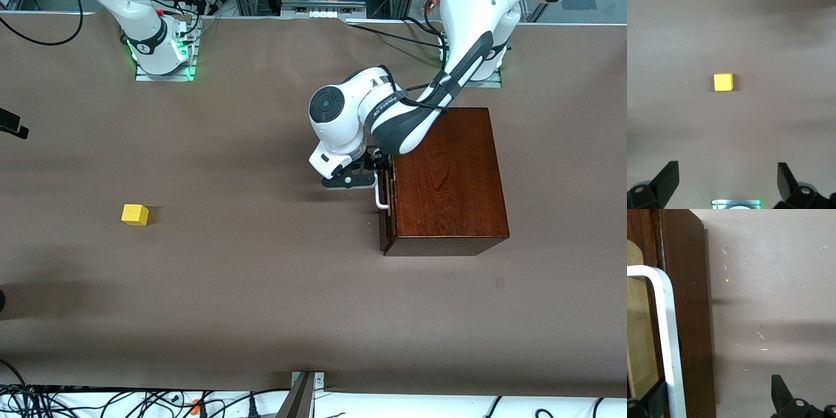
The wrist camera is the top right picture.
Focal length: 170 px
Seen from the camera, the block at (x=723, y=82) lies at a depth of 500 mm.
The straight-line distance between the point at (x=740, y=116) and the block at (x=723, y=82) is 138 mm.
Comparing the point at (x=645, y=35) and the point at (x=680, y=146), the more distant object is the point at (x=680, y=146).
